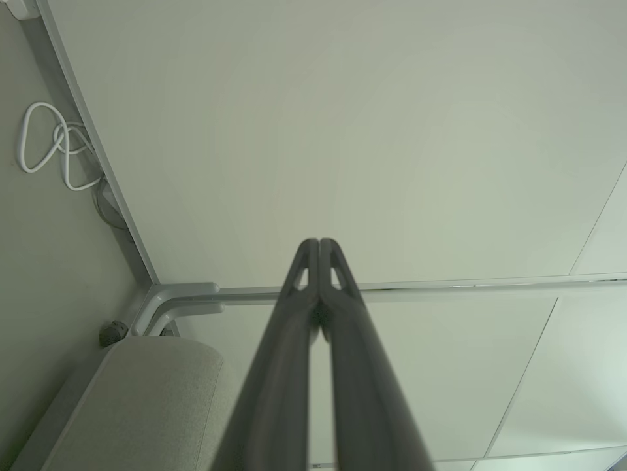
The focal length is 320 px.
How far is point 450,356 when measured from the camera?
1.058 m

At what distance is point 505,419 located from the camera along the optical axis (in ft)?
4.234

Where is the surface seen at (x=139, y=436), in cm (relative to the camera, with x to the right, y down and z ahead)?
(-26.7, 30.9, 49.9)

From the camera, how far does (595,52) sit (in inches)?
21.70

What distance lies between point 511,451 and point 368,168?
5.335 feet

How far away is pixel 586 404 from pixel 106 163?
186.6 cm

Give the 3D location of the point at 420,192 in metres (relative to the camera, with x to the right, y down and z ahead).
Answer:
(0.252, -0.101, 0.734)

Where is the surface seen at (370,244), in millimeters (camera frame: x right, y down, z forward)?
(149, 22, 823)

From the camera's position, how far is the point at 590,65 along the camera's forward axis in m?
0.564

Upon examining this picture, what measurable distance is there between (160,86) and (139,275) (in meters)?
0.561

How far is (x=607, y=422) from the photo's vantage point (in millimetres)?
1316

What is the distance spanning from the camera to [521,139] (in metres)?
0.654

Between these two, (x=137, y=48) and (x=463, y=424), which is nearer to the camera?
(x=137, y=48)

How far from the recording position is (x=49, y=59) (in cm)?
63.4

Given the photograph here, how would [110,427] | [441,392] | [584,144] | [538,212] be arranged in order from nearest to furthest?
[110,427], [584,144], [538,212], [441,392]

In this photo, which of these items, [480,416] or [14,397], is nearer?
[14,397]

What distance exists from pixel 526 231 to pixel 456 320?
0.342m

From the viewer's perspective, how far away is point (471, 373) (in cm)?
110.7

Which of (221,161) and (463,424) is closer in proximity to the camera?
(221,161)

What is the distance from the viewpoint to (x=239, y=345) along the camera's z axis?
1.060m

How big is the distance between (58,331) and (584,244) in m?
1.258

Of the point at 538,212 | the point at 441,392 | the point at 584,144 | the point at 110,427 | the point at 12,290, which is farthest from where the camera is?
the point at 441,392

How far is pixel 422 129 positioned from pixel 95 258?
31.67 inches
